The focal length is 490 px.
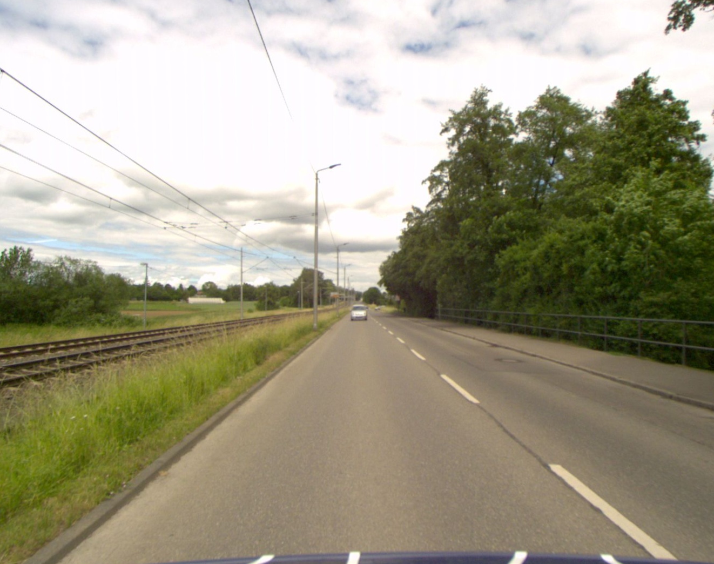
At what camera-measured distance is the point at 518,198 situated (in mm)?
37050

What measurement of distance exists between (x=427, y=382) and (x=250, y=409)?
3.93 meters

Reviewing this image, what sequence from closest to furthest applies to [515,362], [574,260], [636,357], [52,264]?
[515,362]
[636,357]
[574,260]
[52,264]

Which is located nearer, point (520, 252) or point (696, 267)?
point (696, 267)

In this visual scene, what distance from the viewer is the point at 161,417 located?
20.1 ft

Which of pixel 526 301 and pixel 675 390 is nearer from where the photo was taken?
pixel 675 390

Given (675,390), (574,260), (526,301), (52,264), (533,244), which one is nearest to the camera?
(675,390)

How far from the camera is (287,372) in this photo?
40.6ft

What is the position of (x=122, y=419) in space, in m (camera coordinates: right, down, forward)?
(-2.71, 1.60, 5.62)

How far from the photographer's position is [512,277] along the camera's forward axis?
25.9m

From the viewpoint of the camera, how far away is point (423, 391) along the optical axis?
9.06 metres

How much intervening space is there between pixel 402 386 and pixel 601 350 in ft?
34.3

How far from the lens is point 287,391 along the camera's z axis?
954 centimetres

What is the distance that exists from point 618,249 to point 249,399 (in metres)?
13.2

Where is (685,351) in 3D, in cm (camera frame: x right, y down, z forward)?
(805, 172, 1194)

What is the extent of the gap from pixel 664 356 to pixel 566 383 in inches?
218

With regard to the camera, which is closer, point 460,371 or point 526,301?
point 460,371

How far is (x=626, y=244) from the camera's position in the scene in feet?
51.6

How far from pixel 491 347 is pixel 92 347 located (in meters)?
15.4

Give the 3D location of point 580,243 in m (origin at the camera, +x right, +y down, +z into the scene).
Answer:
(8.24, -1.37, 18.16)

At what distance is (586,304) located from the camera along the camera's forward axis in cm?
1838

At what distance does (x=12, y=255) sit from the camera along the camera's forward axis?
57159 mm

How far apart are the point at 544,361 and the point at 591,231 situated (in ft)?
20.5
